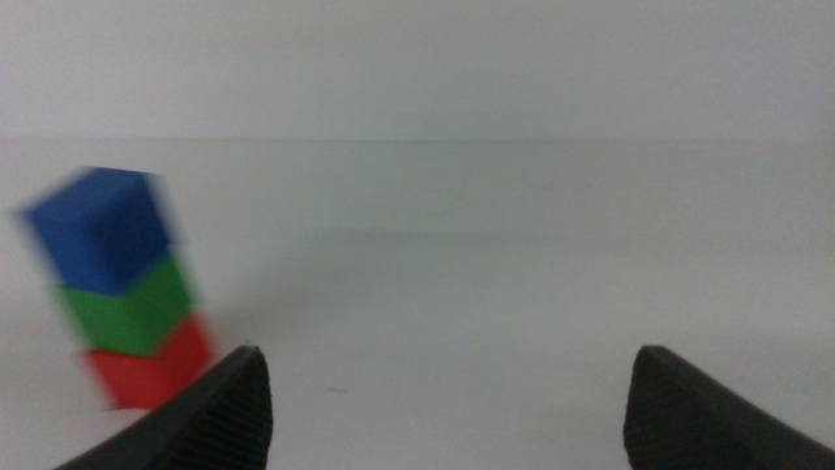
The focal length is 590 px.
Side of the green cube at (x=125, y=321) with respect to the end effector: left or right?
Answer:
Left, that's it.
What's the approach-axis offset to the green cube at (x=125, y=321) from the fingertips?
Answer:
That'd be 0.196 m.
